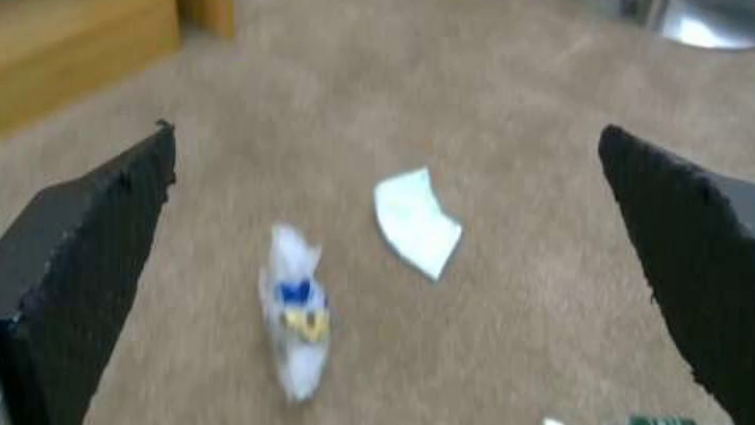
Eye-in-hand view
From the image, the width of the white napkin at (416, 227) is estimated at 8.9cm.
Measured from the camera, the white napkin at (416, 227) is 69.0cm away.
